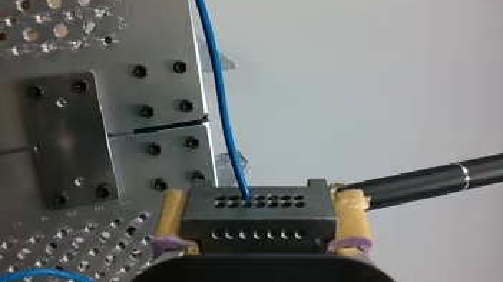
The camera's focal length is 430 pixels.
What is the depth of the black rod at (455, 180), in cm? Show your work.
Physical size ≈ 2.8 cm
Edges: (452, 164), (458, 191)
Size in pixels = sqrt((458 - 452)^2 + (191 - 164)^2) = 28 px
Distance from the camera = focal length * physical size / size in pixels = 430 * 2.8 / 28 = 43.0 cm
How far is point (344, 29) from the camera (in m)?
0.387
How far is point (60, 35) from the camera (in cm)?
30.8
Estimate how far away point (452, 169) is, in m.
0.444
